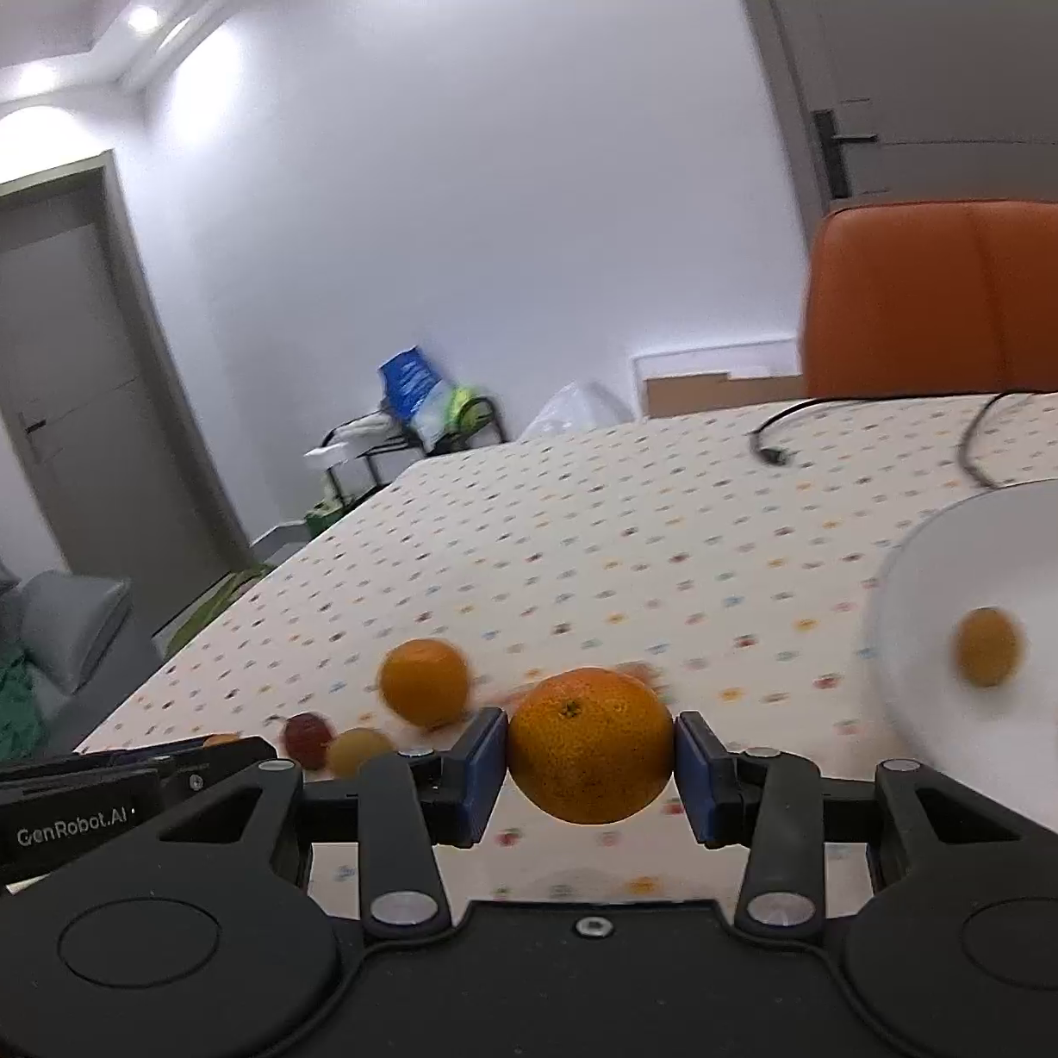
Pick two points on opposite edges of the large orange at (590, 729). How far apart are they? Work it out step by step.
Real span ≈ 3.2 cm
Endpoints: (590, 668), (590, 824)
Span in the image = 824 − 668 = 156 px
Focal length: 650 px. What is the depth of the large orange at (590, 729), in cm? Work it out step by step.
Depth = focal length × real span ÷ span in the image = 650 × 3.2 ÷ 156 = 13.3 cm
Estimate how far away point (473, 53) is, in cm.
136.1
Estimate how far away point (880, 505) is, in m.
0.326
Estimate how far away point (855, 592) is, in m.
0.266
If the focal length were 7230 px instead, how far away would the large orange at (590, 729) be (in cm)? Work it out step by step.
Depth = focal length × real span ÷ span in the image = 7230 × 3.2 ÷ 156 = 148.3 cm
